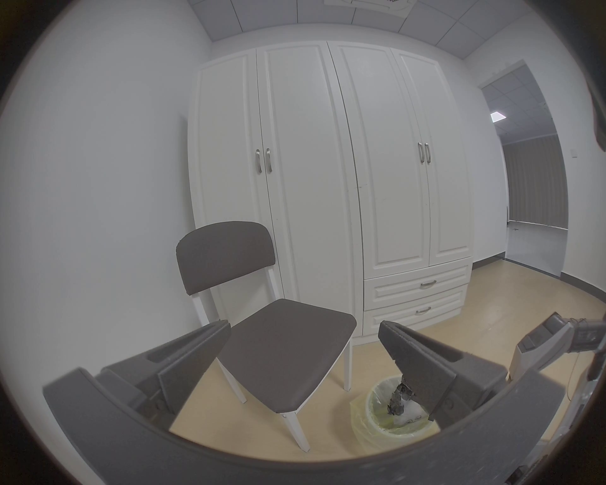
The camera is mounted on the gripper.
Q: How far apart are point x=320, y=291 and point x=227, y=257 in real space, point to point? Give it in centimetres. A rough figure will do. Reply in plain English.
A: I get 47 cm.
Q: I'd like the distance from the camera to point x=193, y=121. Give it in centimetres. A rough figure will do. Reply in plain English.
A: It's 62 cm away.
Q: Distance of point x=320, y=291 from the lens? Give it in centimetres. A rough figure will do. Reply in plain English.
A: It's 78 cm away.
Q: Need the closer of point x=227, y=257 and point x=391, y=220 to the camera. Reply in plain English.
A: Pretty sure it's point x=227, y=257.
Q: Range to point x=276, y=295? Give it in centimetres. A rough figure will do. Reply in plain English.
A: Maybe 73 cm.
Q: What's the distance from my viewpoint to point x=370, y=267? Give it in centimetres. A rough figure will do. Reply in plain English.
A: Around 76 cm.
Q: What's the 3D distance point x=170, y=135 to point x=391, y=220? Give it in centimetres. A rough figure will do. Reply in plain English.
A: Straight line: 138 cm.
